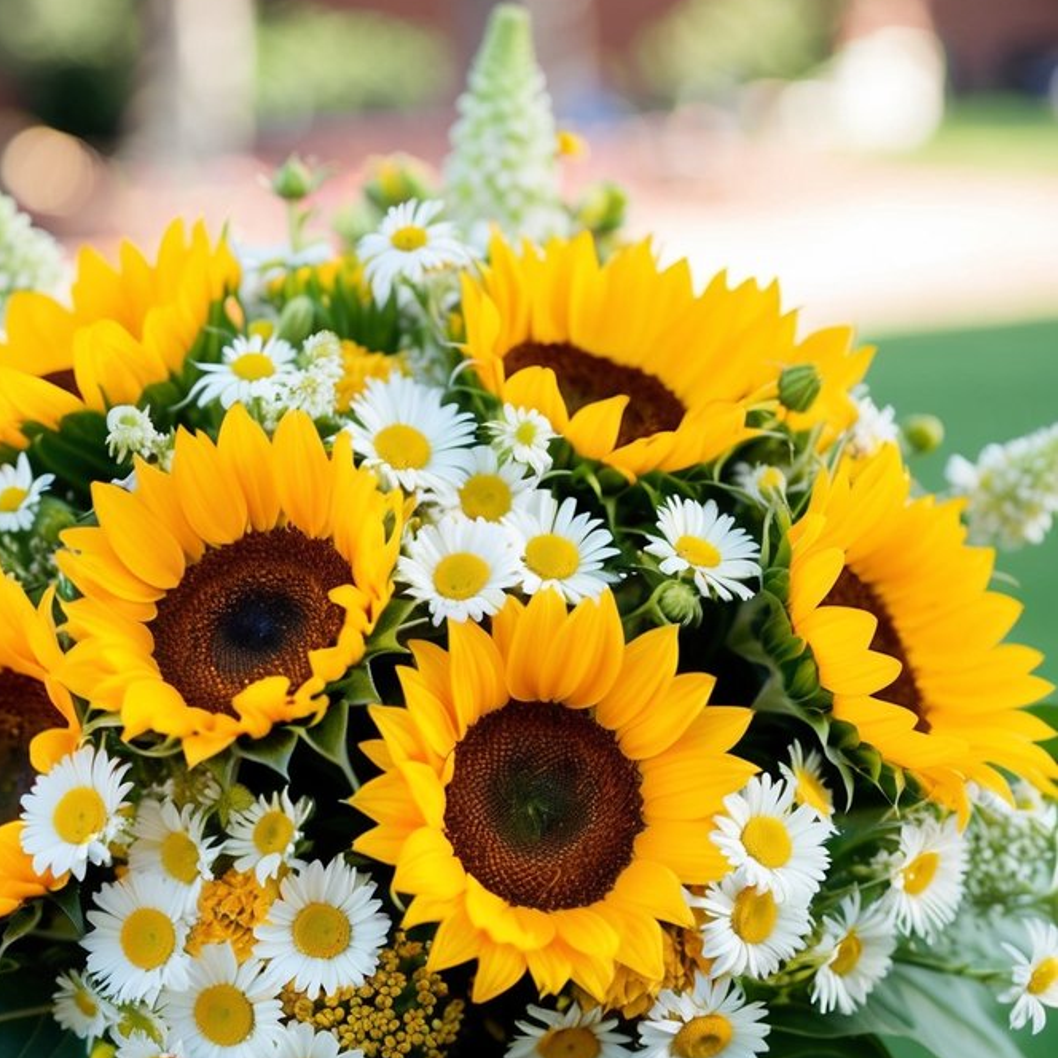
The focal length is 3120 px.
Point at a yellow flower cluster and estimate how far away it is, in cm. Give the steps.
Location: (392, 1017)
Endpoints: (286, 993), (456, 1034)
Apparent span = √((456 - 286)² + (1034 - 993)²) = 175 px
True span ≈ 5.0 cm
Depth = focal length · true span / apparent span = 3120 · 5.0 / 175 = 89.1 cm
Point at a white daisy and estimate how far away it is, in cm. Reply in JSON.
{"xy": [222, 1014], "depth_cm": 88.8}
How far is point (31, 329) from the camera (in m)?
1.00
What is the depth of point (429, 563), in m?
0.89
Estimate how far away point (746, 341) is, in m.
0.97
